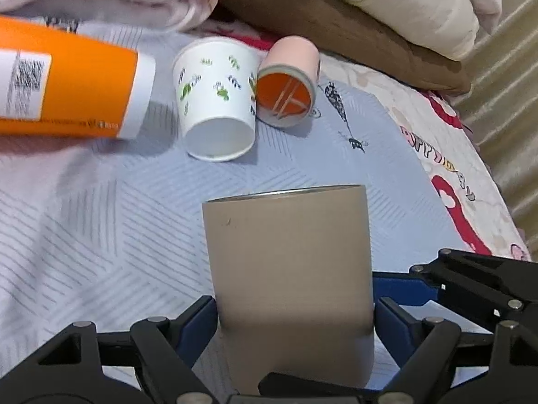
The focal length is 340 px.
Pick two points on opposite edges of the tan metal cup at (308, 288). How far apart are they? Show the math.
True size ≈ 6.1 cm
Opposite edges: (215, 296), (372, 284)
Size in the image = √((372 − 215)² + (296 − 284)²) = 157 px
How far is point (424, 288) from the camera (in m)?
0.17
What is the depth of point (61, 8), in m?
0.22
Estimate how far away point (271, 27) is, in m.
0.46
